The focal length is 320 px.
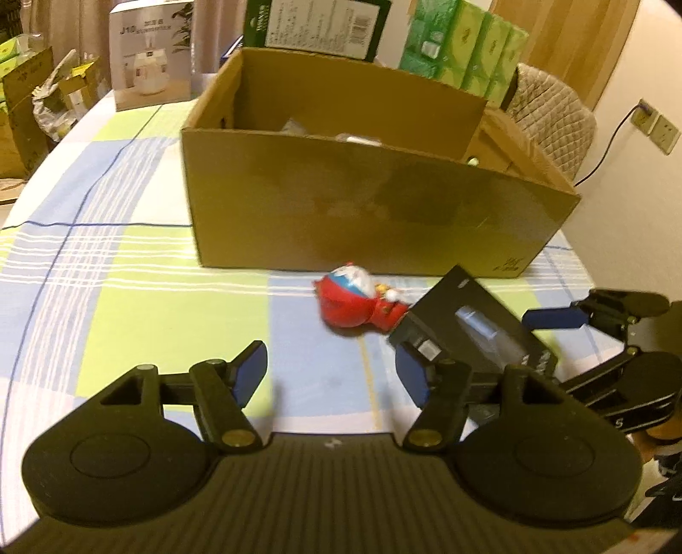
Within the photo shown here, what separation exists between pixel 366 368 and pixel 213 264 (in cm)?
14.7

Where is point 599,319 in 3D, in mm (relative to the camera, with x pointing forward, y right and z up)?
(169, 194, -36)

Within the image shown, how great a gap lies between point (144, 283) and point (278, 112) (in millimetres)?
251

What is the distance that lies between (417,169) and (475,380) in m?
0.142

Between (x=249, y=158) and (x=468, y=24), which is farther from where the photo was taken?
(x=468, y=24)

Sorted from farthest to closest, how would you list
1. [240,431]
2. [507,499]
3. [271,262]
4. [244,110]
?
[244,110] > [271,262] > [240,431] > [507,499]

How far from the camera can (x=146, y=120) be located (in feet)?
1.253

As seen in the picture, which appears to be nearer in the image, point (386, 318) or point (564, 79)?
point (386, 318)

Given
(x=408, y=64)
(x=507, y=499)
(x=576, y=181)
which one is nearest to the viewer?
(x=507, y=499)

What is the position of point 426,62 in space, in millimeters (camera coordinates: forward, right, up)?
(430, 155, 345)

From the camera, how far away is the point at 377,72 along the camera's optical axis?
318 millimetres

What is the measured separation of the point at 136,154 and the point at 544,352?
0.482 metres

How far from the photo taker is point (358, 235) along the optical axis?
238 millimetres

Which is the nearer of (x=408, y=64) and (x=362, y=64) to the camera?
(x=362, y=64)

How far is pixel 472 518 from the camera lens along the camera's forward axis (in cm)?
3.6

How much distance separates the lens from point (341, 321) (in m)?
0.223

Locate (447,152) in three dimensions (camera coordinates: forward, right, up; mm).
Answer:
(417, 165, 170)

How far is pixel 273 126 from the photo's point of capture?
0.365 m

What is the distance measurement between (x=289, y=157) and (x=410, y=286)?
165 millimetres

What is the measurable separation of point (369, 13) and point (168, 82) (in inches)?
12.84

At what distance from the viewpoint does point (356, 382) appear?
0.217 meters

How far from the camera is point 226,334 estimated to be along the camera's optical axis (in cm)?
22.0

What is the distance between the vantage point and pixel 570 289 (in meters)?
0.337
